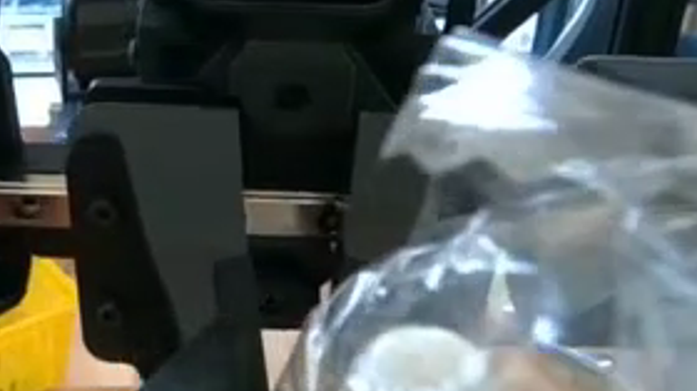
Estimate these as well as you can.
**Question:** Compute the depth of pixel 118,240 in camera coordinates.
**Answer:** Pixel 118,240 sits 5.5 inches from the camera.

**Question:** How far does pixel 118,240 sit from pixel 272,95?
**Answer:** Between pixel 272,95 and pixel 118,240, the distance is 1.6 inches.

**Question:** Find the depth of pixel 332,38.
**Answer:** In this image, the depth of pixel 332,38 is roughly 6.3 inches.

**Question:** What's the camera depth reading for pixel 33,342?
**Answer:** In this image, the depth of pixel 33,342 is roughly 14.6 inches.

